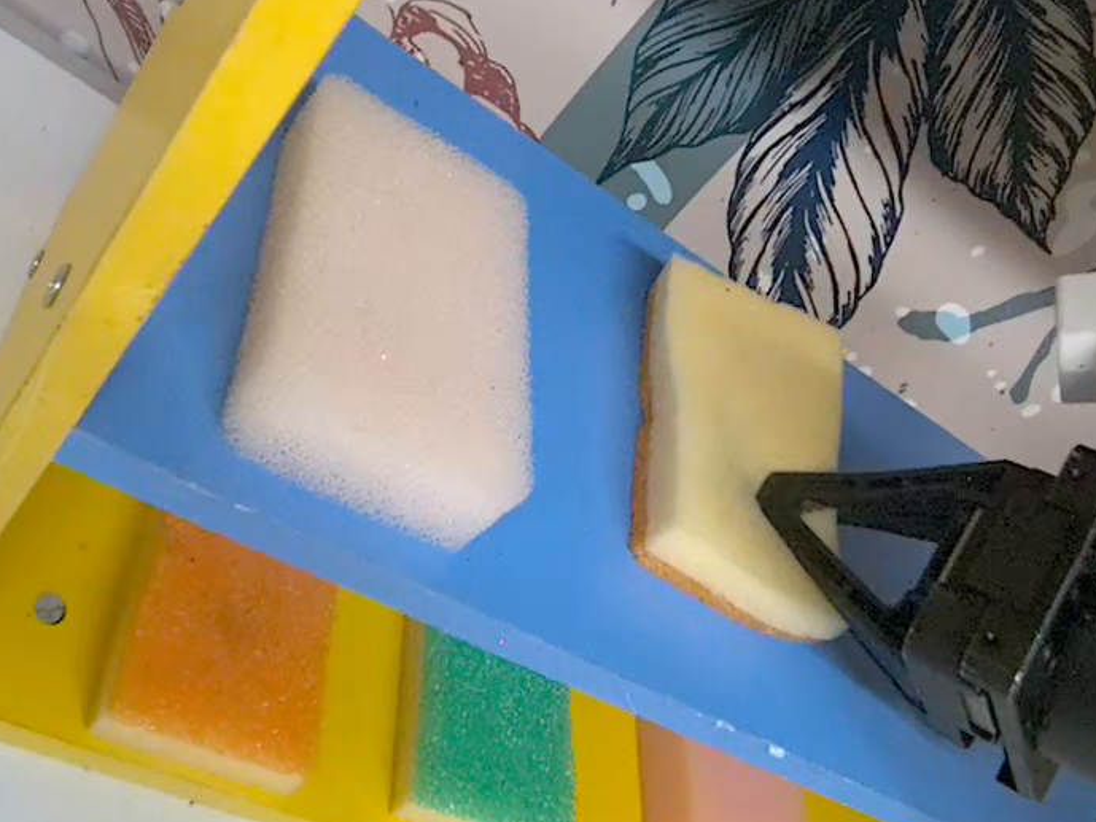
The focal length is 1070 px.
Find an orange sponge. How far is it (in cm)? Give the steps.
Position in the image: (218, 674)
Edge pixels: (124, 625), (323, 692)
Span in pixels = sqrt((323 - 124)**2 + (692 - 625)**2) = 210 px
True span ~ 6.8 cm
Distance from the camera = focal length * true span / span in pixels = 1070 * 6.8 / 210 = 34.6 cm
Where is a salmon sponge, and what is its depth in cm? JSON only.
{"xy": [377, 403], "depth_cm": 24.5}
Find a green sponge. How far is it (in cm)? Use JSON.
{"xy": [482, 775], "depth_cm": 38.5}
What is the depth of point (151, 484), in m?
0.23
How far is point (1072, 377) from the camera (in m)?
0.33
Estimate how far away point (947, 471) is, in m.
0.31
